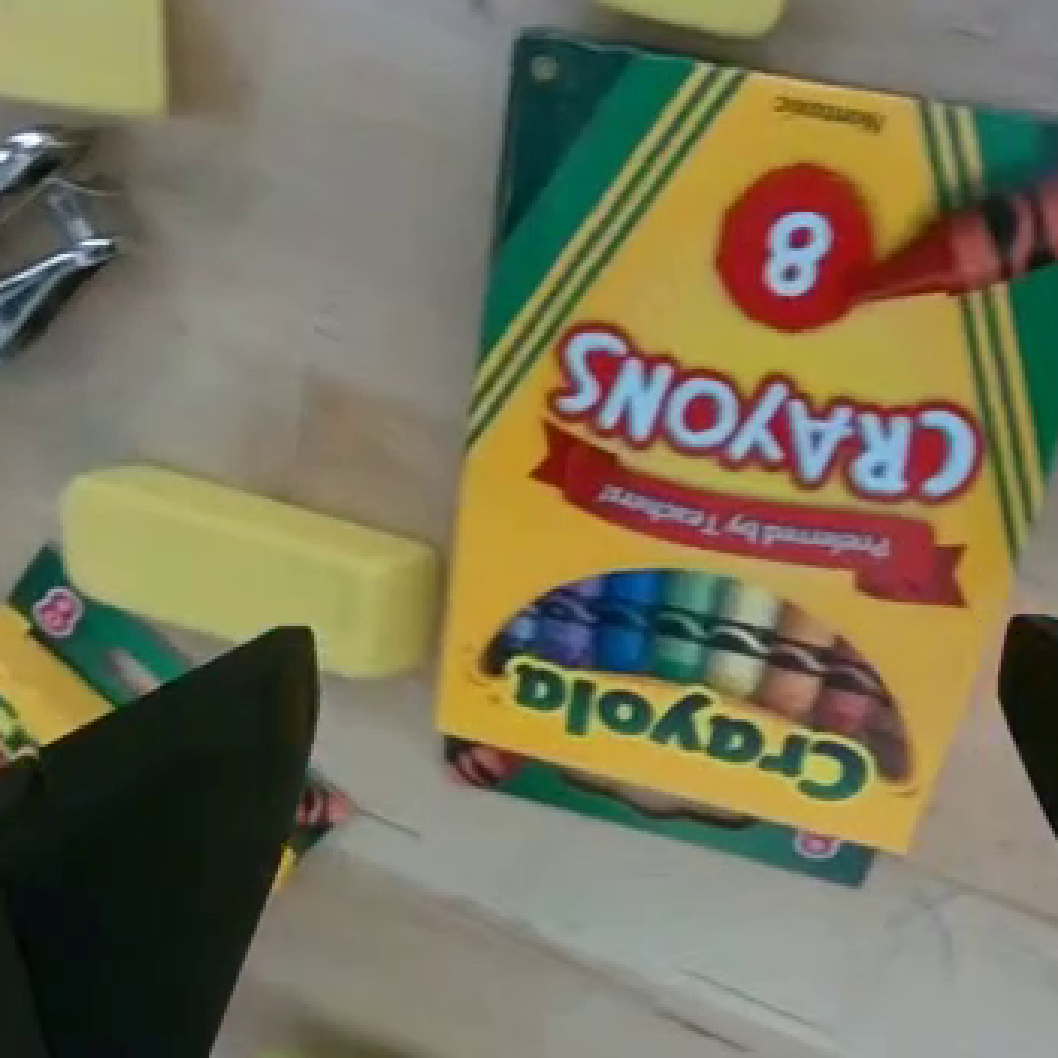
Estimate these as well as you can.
If the two vertical halves of the frame changed places, would the part of the crayon box at x=814, y=258 be found to the left of the centre line? Format: JSON -> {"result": "yes"}
To slide the crayon box at x=814, y=258 toward the centre of the photo, which side of it should you push on, right or left? Format: JSON -> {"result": "right"}
Which side of the image centre is crowded by the yellow eraser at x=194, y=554, left or right? Format: JSON -> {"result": "left"}
